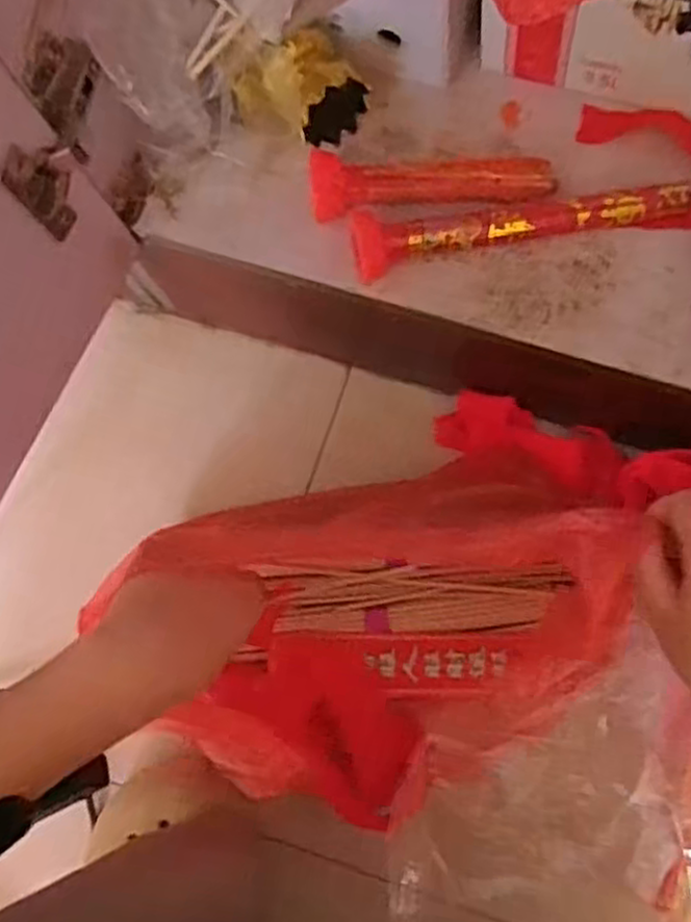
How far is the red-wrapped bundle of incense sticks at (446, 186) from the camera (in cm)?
45.6
